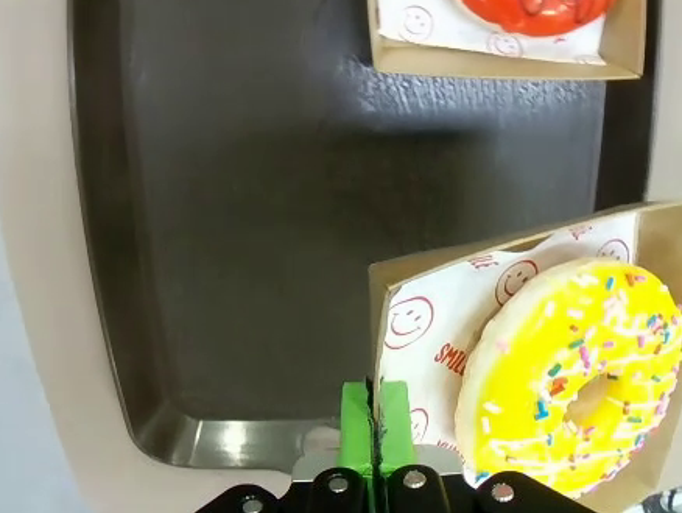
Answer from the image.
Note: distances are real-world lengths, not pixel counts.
Question: How far is it from the spot at pixel (446,432) over to the spot at pixel (133,267)? Answer in a sentence.
Answer: The vector from the spot at pixel (446,432) to the spot at pixel (133,267) has a length of 19.3 cm.

Question: What is the distance between the camera and the spot at pixel (72,488)? Answer in a sentence.
Answer: The depth of the spot at pixel (72,488) is 36.1 cm.

Question: Which of the two, the spot at pixel (133,267) or the spot at pixel (446,432), is further from the camera? Answer in a sentence.
Answer: Of the spot at pixel (133,267) and the spot at pixel (446,432), the one with the larger depth is the spot at pixel (133,267).

Question: Report the depth value at the spot at pixel (453,384). Answer in a sentence.
Answer: The distance from the camera to the spot at pixel (453,384) is 17.6 cm.

Question: hey which is further back, the spot at pixel (545,91) or the spot at pixel (349,468)
Answer in a sentence.
Answer: Comparing the spot at pixel (349,468) and the spot at pixel (545,91), the more distant object is the spot at pixel (545,91).

Question: How much distance lies between the spot at pixel (559,351) and the spot at pixel (349,468), point to point? Answer in a sentence.
Answer: From the spot at pixel (559,351) to the spot at pixel (349,468) it is 8.1 cm.

Question: Give me the depth of the spot at pixel (559,351). Answer in a sentence.
Answer: The z-distance from the camera to the spot at pixel (559,351) is 15.5 cm.

Question: Distance of the spot at pixel (72,488) relative to the spot at pixel (545,91)? Answer in a sentence.
Answer: Between the spot at pixel (545,91) and the spot at pixel (72,488), the distance is 40.9 cm.

